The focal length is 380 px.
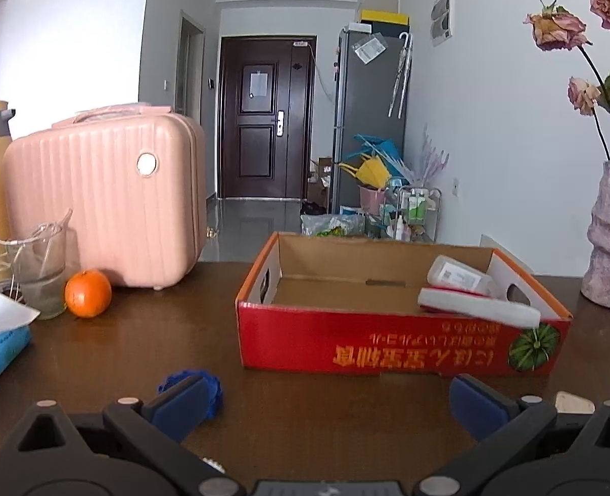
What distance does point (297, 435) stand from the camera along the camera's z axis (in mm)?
259

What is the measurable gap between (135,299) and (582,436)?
0.497m

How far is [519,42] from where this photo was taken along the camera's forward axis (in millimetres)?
1084

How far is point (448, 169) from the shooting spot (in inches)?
74.98

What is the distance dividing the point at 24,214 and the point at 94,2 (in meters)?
2.710

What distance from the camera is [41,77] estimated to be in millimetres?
2207

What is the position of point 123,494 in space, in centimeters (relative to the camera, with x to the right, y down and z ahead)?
(-3.3, 4.1, 5.0)

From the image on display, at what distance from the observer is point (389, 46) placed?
2.609 m

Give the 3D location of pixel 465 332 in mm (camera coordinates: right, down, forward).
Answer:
(141, 73, 305)

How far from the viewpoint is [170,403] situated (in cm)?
10.2

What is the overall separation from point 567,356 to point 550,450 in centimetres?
37.4

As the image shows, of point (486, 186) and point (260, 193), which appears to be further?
point (260, 193)

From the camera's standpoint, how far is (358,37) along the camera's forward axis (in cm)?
259.9

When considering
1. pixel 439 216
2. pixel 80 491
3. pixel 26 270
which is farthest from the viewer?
pixel 439 216

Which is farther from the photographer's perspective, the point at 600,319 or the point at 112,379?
the point at 600,319

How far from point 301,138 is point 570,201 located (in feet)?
12.846

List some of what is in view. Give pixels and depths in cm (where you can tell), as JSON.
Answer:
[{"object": "red cardboard box", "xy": [399, 348], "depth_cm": 31.5}, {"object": "clear plastic bottle", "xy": [459, 277]}, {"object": "pink suitcase", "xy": [105, 206], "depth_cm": 43.6}, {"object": "glass", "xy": [40, 272]}]

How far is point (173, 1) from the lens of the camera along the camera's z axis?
257.3 centimetres
